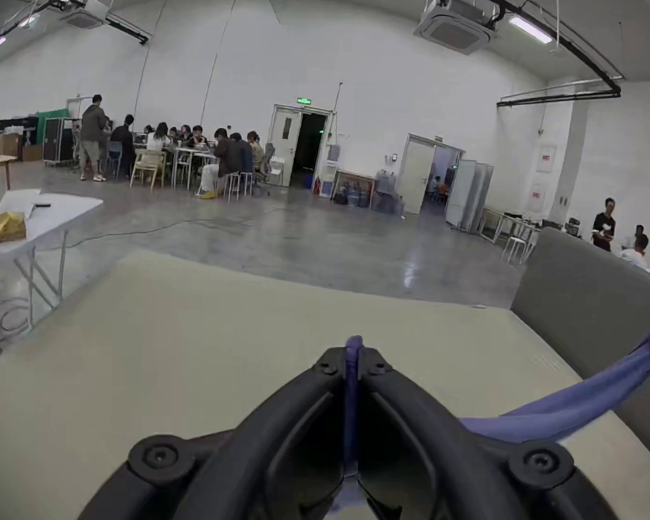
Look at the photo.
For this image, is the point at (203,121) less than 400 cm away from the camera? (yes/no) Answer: no
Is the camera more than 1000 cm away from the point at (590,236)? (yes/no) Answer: no
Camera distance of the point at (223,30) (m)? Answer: about 5.185 m
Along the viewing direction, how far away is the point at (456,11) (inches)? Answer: about 84.1 in
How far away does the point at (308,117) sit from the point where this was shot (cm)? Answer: about 655.6 cm
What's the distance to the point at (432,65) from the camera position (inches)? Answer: about 218.7 in
